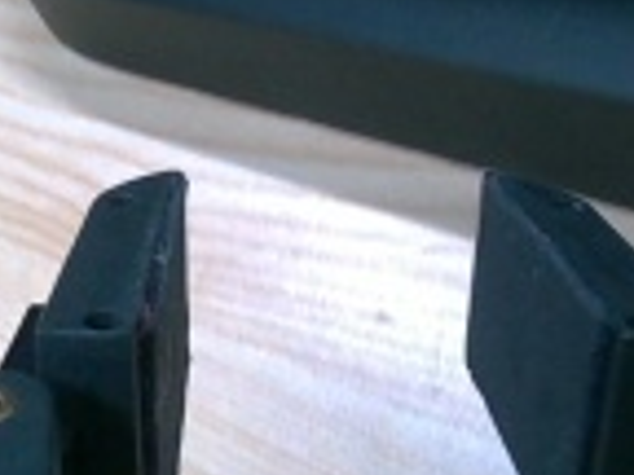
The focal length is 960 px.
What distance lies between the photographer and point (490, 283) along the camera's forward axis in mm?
105

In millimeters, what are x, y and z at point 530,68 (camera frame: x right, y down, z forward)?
(41, -33, 189)

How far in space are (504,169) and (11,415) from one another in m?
0.121

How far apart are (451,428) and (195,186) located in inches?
3.02

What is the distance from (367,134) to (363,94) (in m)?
0.014

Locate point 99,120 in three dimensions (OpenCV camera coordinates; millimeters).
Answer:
(-51, -27, 220)

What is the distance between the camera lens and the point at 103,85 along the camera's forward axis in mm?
226

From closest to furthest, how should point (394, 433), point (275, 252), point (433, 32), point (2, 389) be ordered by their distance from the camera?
point (2, 389), point (394, 433), point (275, 252), point (433, 32)

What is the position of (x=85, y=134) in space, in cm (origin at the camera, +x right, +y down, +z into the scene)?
(-5.4, -2.4, 21.8)

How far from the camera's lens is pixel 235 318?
0.176 meters

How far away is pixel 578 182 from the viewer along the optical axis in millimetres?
165

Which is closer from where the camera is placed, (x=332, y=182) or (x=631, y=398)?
(x=631, y=398)

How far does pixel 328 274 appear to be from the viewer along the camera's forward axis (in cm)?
17.6

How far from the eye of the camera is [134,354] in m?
0.075

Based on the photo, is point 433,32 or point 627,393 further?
point 433,32

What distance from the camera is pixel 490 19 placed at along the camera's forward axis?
0.199m

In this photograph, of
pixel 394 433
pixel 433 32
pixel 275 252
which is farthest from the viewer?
pixel 433 32

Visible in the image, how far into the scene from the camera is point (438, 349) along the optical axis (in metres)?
0.161

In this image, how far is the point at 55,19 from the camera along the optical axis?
22.7 cm

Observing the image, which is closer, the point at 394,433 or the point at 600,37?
the point at 394,433

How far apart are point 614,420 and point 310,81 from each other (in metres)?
0.117

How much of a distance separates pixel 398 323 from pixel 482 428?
24 millimetres

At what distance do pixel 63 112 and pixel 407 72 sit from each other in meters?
0.098
